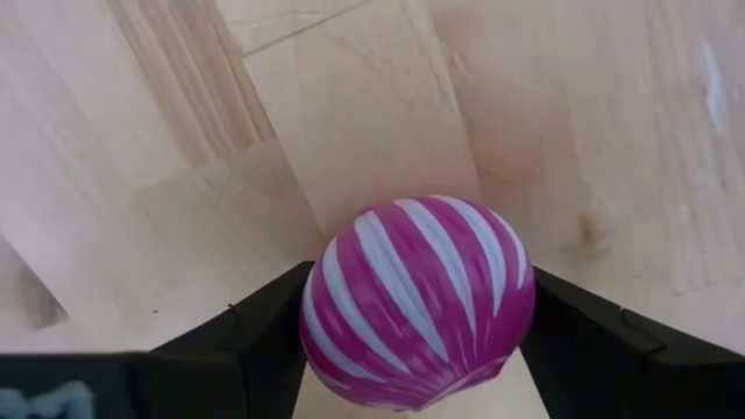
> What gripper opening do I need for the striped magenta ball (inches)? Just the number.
1.9
